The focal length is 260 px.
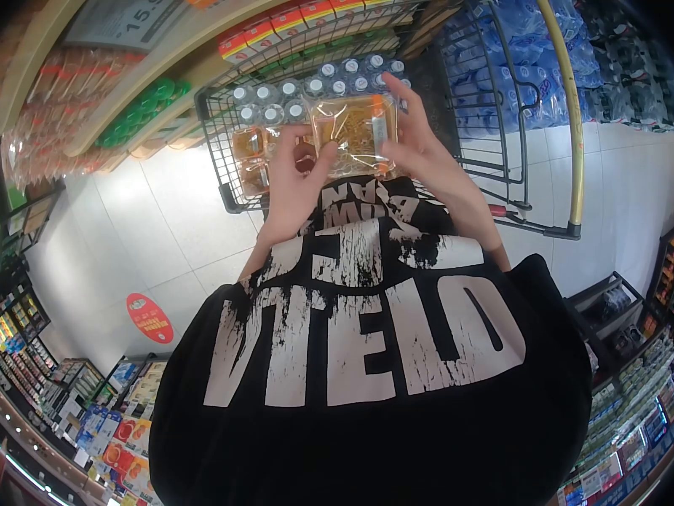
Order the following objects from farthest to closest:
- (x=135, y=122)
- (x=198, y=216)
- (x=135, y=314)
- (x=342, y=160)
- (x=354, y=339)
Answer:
(x=135, y=314) → (x=198, y=216) → (x=135, y=122) → (x=342, y=160) → (x=354, y=339)

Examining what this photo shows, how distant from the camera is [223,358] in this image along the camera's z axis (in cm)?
20.8

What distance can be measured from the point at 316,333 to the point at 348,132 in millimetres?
215

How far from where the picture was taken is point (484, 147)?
0.995 metres

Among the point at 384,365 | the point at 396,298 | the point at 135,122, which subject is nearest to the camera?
the point at 384,365

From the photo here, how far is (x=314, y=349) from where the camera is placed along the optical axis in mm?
200

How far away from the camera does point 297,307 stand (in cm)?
21.8

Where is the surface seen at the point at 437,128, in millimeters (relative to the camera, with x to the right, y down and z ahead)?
(253, -312, 564)

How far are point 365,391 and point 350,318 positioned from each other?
0.075 metres

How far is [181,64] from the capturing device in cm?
54.6

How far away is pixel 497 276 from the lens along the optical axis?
23.5 cm

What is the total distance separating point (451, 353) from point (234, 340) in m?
0.193

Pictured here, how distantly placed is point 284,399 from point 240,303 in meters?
0.123

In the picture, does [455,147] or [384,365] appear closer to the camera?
[384,365]

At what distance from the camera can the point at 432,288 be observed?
0.740 ft

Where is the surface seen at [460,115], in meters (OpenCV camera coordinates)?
(0.444, -0.495, 0.763)

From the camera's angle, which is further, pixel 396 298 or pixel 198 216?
pixel 198 216

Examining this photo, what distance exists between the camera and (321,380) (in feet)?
0.592

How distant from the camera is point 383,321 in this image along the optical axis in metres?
0.225

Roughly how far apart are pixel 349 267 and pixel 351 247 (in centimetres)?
2.4

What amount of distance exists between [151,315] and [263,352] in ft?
7.688

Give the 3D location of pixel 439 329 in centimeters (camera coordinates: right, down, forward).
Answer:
(8.7, 6.4, 20.0)
